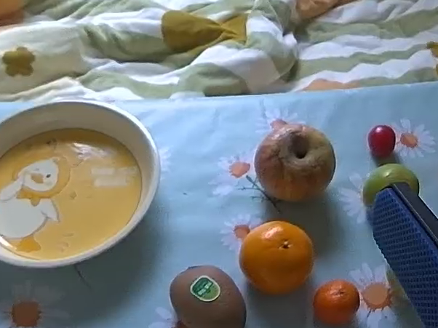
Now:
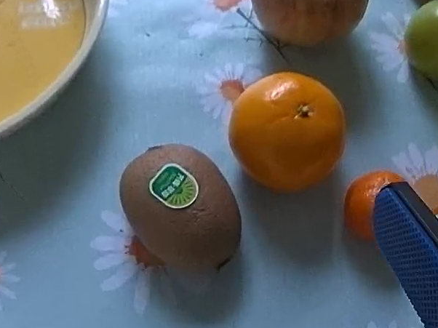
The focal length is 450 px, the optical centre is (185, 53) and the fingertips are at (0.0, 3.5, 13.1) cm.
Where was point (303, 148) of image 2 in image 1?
[286, 267]
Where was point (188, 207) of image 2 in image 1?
[214, 300]
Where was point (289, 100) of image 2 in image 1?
[276, 237]
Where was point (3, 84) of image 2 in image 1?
[84, 224]
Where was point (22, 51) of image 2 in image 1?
[97, 202]
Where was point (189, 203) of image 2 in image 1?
[214, 298]
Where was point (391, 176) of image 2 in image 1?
[347, 284]
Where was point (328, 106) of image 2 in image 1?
[301, 241]
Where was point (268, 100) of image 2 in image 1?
[263, 238]
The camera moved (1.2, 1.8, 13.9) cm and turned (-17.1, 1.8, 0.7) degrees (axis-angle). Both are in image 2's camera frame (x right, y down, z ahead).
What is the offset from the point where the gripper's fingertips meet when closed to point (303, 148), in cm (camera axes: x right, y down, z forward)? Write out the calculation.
Same point in image 1: (286, 267)
Lens distortion: too large to triangulate
Estimated depth: about 19.3 cm
Right of the camera: about 5.3 cm
Down from the camera: about 4.2 cm
Offset = (right, down, depth) - fingertips = (5.3, 4.2, 19.3) - (0.0, 3.5, 13.1) = (5.3, 0.7, 6.2) cm
Between the fingers? no
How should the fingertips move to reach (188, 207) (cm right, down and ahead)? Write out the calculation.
Same point in image 1: (214, 300)
Lens distortion: too large to triangulate
Estimated depth: about 18.6 cm
Right of the camera: about 0.1 cm
Down from the camera: about 6.6 cm
Offset = (right, down, depth) - fingertips = (0.1, 6.6, 18.6) - (0.0, 3.5, 13.1) = (0.1, 3.1, 5.5) cm
Between the fingers? no
